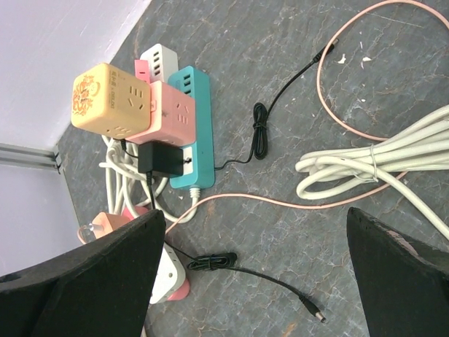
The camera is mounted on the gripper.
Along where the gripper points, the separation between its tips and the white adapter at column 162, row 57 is 33.3 cm.
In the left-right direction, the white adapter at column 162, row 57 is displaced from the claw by 13.3 cm to the left.
